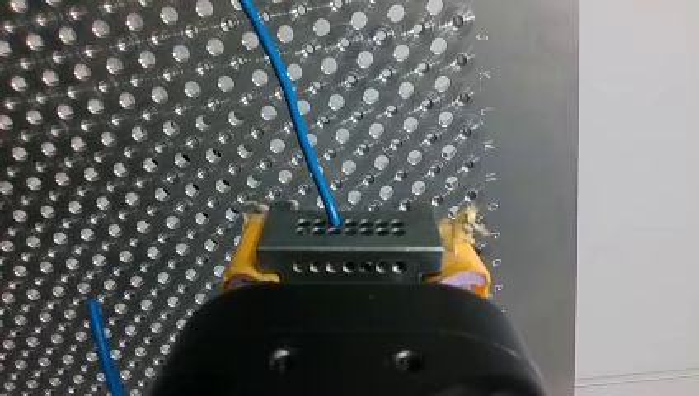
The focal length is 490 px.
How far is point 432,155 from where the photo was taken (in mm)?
294

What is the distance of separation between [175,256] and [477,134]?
0.212 m

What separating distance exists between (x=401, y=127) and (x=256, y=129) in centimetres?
8.6

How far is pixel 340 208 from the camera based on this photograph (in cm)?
31.3

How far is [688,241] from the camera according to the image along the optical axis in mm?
341

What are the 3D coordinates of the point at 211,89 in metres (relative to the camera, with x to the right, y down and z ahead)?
(-0.078, -0.066, 0.285)

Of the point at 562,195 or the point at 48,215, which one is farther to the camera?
the point at 48,215

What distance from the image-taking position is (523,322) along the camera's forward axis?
342 millimetres

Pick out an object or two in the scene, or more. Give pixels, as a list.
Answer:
- blue cable [290,99]
- black connector [347,236]

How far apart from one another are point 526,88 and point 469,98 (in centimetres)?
3.1

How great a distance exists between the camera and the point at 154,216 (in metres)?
0.323

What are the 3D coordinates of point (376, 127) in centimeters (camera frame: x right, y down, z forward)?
(1.7, -4.5, 28.9)

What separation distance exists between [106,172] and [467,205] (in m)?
0.227

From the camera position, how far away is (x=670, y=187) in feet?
1.061

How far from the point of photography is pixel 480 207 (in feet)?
1.006

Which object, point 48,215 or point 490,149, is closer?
point 490,149

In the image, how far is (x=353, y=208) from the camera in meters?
0.313

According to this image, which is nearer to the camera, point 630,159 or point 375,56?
point 375,56
